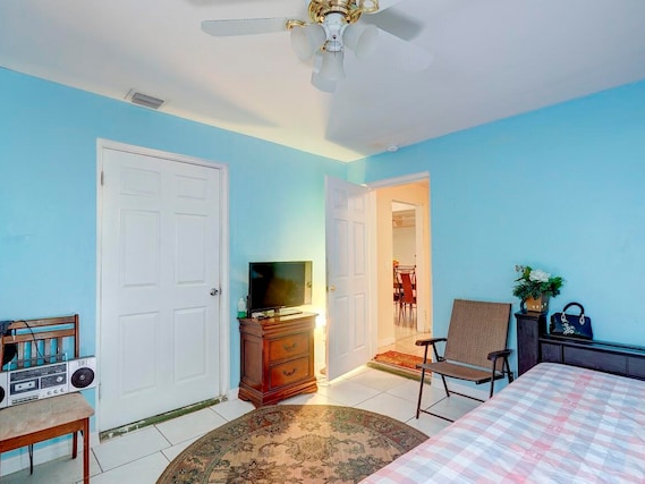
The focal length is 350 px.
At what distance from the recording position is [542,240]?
2.78 meters

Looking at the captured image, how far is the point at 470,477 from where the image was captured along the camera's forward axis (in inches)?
41.0

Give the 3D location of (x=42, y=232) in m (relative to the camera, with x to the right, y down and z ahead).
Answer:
(-1.79, -0.06, 2.24)

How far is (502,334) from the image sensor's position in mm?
2824

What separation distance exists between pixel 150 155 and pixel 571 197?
10.6ft

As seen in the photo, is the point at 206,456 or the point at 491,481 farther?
the point at 206,456

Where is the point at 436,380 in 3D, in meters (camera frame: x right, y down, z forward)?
(1.09, 1.32, 3.37)

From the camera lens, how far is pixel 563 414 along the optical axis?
59.0 inches

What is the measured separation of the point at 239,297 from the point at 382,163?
210 cm

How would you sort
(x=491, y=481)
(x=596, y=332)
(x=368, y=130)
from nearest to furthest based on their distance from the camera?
(x=491, y=481) → (x=596, y=332) → (x=368, y=130)

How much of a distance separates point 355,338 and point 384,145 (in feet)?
6.75

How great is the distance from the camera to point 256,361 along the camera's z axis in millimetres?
3022

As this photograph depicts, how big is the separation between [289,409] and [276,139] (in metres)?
2.44

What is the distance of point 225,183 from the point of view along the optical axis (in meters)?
3.15

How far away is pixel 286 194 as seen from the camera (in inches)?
141

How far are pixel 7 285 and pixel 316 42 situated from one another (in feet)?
7.45

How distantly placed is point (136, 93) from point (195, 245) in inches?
47.9

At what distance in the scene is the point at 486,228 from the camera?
10.1 ft

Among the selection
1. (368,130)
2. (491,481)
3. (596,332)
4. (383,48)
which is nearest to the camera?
(491,481)

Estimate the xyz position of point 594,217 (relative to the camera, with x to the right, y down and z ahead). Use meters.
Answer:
(1.95, -0.18, 2.54)

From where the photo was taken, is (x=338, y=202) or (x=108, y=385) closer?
(x=108, y=385)

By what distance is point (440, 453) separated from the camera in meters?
1.16

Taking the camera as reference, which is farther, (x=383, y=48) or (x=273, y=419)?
(x=273, y=419)
